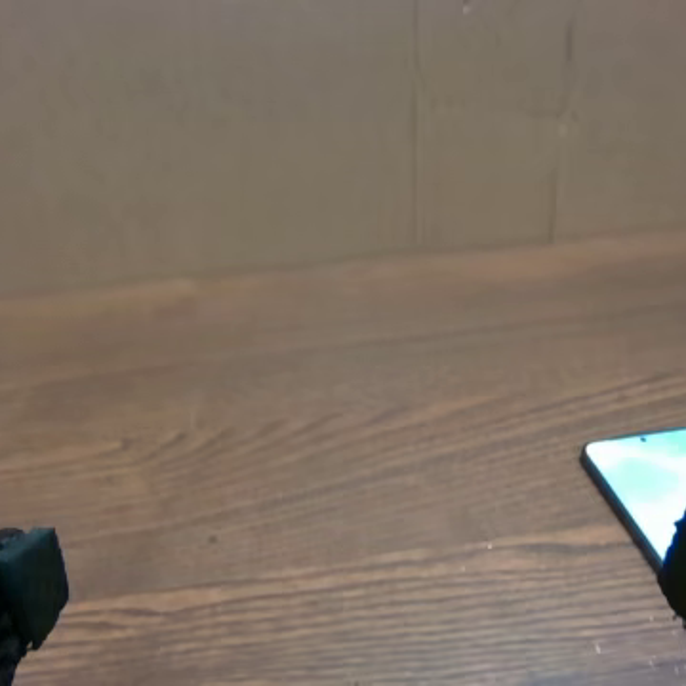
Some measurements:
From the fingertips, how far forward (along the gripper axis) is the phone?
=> 7.9 in
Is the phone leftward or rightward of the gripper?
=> right
